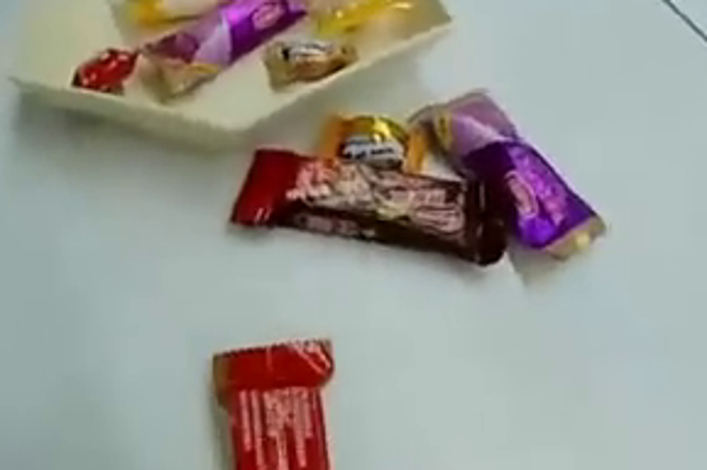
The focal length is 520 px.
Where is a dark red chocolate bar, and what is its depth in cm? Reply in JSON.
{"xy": [331, 197], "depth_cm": 17.9}
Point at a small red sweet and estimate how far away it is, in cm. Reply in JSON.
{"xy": [108, 69], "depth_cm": 20.1}
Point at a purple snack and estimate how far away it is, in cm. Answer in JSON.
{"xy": [478, 140], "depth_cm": 18.5}
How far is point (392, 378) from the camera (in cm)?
16.3
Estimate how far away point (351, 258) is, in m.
0.182
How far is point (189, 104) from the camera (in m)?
0.212
